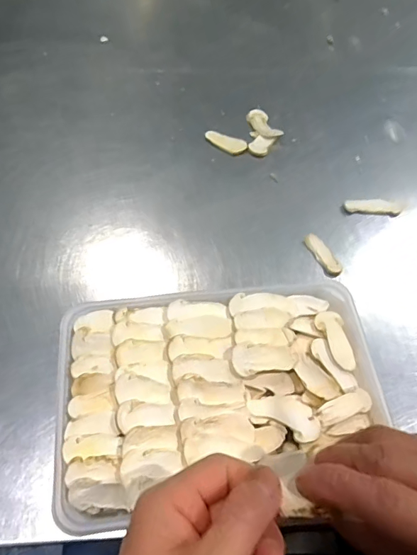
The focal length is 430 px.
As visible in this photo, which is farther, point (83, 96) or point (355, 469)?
point (83, 96)

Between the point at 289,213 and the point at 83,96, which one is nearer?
the point at 289,213

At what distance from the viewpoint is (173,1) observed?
0.623 m

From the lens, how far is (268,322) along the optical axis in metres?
0.336

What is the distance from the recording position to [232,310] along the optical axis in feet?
1.128

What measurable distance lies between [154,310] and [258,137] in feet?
0.812

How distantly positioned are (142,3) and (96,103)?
0.231 m

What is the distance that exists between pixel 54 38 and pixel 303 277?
46.2cm

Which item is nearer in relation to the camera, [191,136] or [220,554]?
[220,554]

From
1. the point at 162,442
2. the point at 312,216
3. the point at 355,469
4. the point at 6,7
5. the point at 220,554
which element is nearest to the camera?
the point at 220,554

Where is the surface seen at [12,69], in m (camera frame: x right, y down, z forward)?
(-0.240, -0.256, 0.528)

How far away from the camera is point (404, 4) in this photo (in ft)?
2.127

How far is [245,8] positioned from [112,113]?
28.7 centimetres

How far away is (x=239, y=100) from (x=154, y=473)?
42.0 centimetres

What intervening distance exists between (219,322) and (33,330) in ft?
0.513

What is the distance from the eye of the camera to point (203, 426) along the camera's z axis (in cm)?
29.6

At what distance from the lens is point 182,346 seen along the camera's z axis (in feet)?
1.046

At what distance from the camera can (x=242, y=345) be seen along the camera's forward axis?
318 millimetres

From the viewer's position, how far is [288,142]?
1.575ft

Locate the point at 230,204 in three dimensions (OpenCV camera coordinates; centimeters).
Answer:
(2.3, -7.5, 43.8)

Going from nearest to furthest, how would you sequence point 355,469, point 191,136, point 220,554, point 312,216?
point 220,554 < point 355,469 < point 312,216 < point 191,136

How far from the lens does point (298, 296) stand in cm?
35.7

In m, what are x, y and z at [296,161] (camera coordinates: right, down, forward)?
(0.095, -0.127, 0.467)
